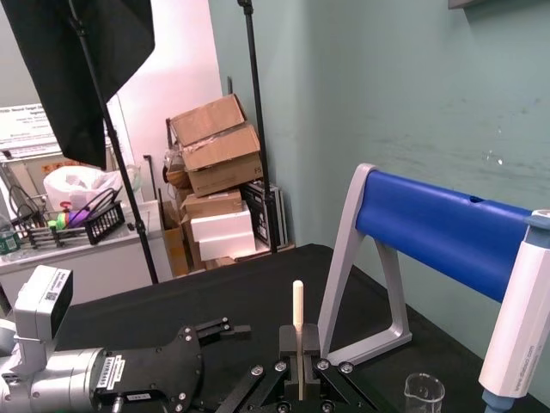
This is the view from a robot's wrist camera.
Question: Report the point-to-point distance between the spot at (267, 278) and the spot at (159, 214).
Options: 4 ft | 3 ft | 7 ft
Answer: 3 ft

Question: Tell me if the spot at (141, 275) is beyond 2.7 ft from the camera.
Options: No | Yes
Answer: Yes

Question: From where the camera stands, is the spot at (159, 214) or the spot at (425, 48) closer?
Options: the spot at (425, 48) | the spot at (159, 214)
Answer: the spot at (425, 48)

